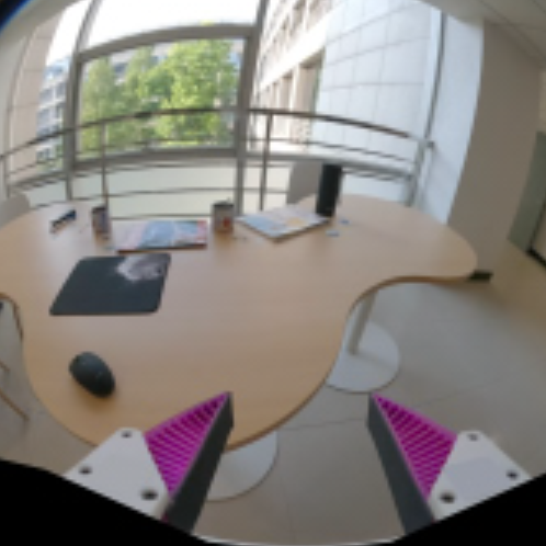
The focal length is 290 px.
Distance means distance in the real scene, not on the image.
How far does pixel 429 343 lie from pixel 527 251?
12.851 ft

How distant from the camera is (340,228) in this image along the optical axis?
1.01 metres

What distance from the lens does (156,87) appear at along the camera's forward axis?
167.2 centimetres

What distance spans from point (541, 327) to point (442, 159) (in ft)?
5.95

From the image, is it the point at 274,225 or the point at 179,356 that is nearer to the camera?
the point at 179,356

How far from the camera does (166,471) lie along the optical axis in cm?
7.7

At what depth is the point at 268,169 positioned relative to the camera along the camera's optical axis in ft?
6.97

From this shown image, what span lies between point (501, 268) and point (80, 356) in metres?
3.84

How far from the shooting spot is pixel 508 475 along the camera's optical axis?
0.163ft

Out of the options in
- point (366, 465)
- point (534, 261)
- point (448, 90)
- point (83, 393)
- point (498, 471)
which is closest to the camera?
point (498, 471)

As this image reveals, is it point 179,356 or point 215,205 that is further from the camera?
point 215,205

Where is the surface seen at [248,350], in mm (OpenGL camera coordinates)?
(-46, -136, -500)

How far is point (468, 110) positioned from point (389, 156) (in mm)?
830

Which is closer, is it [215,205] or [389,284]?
[389,284]

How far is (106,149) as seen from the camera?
1844 millimetres

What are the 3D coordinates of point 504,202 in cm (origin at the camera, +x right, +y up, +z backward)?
(205.7, 69.2, -190.2)

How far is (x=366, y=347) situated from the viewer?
4.944 feet

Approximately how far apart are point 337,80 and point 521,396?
10.095ft

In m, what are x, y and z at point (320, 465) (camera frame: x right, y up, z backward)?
(0.172, -0.753, -0.936)

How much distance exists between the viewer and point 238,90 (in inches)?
70.42

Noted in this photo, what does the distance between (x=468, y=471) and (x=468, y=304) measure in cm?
245.2

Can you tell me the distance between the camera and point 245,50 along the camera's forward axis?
5.304 ft

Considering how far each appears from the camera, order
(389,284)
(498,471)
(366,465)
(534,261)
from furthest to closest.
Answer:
(534,261) → (366,465) → (389,284) → (498,471)
